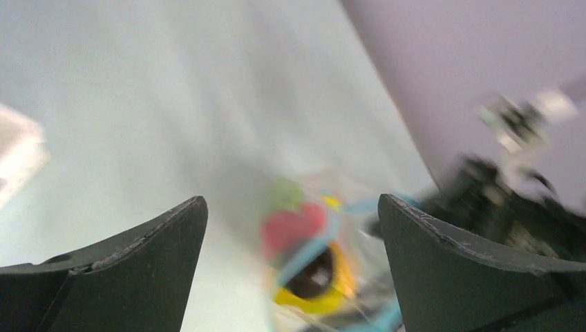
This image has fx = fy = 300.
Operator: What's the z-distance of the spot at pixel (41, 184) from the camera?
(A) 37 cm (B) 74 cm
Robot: (A)
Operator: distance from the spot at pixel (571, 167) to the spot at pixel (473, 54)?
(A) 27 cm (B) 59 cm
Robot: (A)
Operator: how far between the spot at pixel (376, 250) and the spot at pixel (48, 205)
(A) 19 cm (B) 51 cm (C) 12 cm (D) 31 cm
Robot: (B)
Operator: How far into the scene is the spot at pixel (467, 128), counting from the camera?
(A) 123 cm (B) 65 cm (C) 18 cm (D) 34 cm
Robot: (B)
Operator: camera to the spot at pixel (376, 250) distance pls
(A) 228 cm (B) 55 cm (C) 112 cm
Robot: (B)
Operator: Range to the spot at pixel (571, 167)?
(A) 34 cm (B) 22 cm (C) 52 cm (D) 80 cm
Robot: (C)
